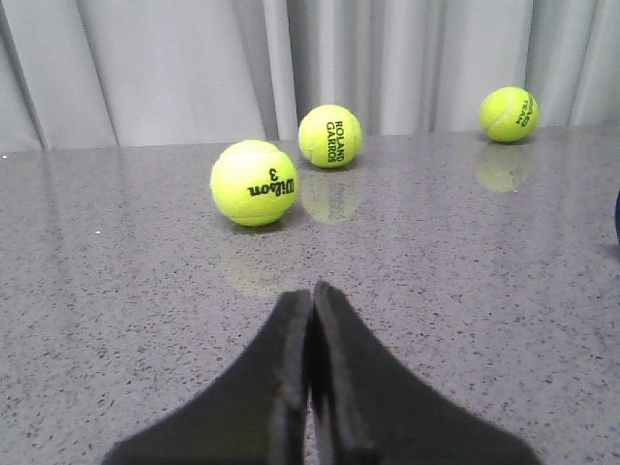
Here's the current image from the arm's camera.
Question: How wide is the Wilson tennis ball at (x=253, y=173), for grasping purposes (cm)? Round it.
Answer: Looks like 7 cm.

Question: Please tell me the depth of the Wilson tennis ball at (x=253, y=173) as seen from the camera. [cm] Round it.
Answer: That's 35 cm.

